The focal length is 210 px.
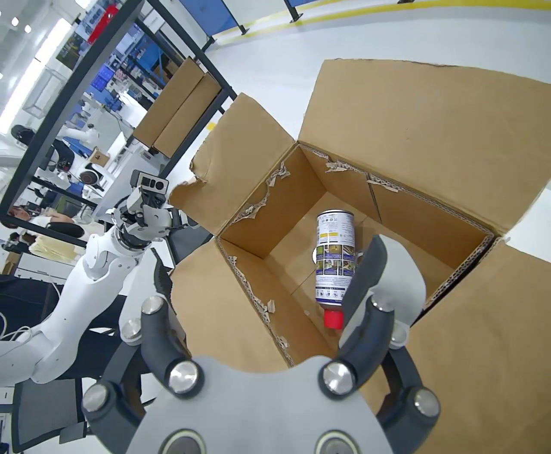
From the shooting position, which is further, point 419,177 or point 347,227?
point 347,227

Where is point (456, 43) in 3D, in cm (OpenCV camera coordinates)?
(105.9, -104.3, 103.6)

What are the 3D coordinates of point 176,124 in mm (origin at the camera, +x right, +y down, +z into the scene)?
(-301, -321, 650)

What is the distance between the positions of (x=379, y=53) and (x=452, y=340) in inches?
69.54

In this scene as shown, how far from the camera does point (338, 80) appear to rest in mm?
292

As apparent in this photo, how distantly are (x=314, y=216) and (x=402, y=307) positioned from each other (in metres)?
0.393

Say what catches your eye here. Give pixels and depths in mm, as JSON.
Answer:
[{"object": "can", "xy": [335, 263], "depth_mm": 322}]

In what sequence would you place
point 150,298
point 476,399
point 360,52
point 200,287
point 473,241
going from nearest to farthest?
point 150,298 → point 476,399 → point 473,241 → point 200,287 → point 360,52

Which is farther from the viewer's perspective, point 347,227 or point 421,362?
point 347,227

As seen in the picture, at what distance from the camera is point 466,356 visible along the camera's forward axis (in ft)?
0.484

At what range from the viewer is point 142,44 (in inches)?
87.72

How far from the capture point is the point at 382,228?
0.377 metres

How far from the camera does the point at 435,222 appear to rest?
240mm

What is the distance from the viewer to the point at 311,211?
0.471 meters

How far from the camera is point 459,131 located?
199 mm

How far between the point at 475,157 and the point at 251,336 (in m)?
0.312

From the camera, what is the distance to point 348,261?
32.2cm

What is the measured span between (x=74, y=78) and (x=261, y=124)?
1.733 feet
